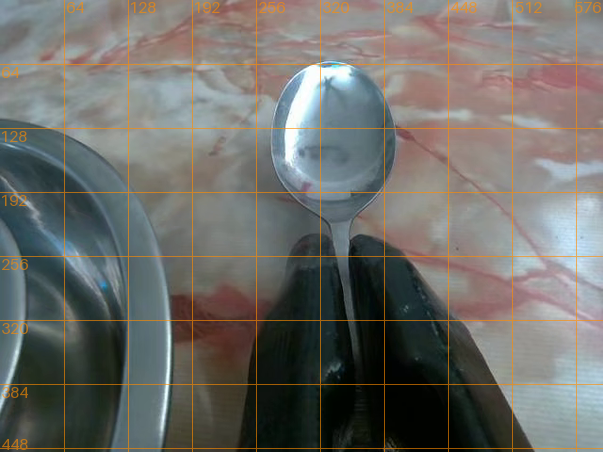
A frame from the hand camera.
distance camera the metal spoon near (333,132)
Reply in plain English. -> I'd say 136 millimetres.
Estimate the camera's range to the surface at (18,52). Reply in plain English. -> Around 245 millimetres.
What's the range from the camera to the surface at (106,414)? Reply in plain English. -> That's 106 millimetres.
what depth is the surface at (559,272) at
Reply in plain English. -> About 121 millimetres.
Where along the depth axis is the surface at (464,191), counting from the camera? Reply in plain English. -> Maybe 144 millimetres.
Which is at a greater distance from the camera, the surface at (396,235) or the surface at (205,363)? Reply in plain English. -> That's the surface at (396,235).
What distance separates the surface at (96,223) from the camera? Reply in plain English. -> Estimated at 96 millimetres.
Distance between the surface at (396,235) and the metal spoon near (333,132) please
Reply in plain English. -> Around 43 millimetres, point to point.
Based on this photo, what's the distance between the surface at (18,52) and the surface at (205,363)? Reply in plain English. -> Somewhere around 250 millimetres.
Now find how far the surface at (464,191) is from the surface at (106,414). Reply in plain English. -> Straight line: 137 millimetres.
